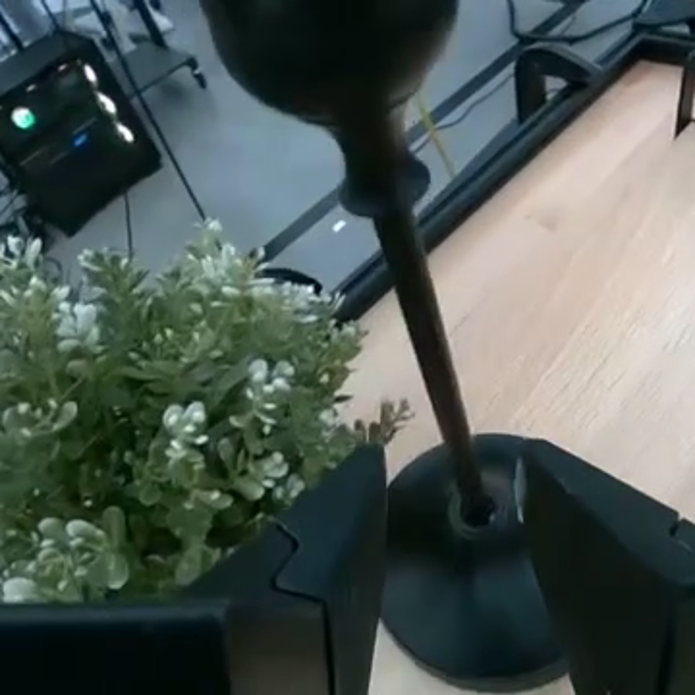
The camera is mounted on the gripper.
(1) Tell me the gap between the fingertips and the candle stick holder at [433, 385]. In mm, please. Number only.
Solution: 14
